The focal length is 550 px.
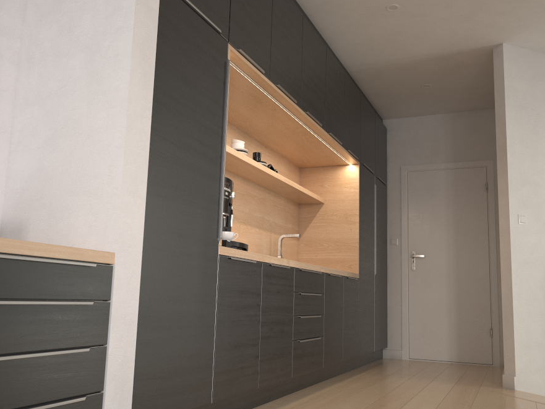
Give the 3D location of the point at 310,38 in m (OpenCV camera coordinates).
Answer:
(0.28, -1.21, 4.03)

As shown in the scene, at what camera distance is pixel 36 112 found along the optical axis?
7.36 ft

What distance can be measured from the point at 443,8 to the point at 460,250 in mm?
2770

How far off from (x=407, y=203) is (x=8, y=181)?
4697mm

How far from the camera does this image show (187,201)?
241 centimetres

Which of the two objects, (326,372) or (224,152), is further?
(326,372)

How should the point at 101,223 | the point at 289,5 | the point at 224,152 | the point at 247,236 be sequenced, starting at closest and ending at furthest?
the point at 101,223
the point at 224,152
the point at 289,5
the point at 247,236

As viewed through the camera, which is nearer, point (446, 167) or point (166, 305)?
point (166, 305)

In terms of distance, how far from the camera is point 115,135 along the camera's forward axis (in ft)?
6.73

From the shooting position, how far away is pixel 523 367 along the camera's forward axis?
4069mm

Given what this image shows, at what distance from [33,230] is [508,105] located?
3.71m

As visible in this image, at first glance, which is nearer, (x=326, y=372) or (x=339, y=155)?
(x=326, y=372)

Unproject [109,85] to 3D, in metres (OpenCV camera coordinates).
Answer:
(-0.62, -0.46, 2.10)

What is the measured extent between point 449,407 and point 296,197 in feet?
7.55

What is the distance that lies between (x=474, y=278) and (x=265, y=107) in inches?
129

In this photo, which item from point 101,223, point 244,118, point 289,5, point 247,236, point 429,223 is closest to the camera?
point 101,223

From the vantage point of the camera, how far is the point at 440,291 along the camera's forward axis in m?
5.86

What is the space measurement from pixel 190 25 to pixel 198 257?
105 centimetres

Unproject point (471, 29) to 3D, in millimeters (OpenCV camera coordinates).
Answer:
(1531, -1349, 4259)

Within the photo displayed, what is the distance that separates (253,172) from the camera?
4.05 m

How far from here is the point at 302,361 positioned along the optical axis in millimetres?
3611

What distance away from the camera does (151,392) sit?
83.4 inches

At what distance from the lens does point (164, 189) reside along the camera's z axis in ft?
7.40
